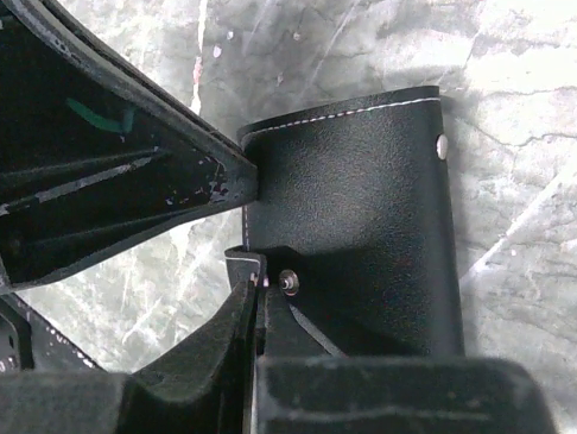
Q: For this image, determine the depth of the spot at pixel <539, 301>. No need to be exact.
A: 13 centimetres
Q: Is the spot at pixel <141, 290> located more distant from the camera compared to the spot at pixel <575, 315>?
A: yep
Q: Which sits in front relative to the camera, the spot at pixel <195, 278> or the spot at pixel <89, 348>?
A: the spot at pixel <195, 278>
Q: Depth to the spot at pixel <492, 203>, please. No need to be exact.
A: 13 centimetres
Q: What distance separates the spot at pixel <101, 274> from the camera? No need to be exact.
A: 26 centimetres
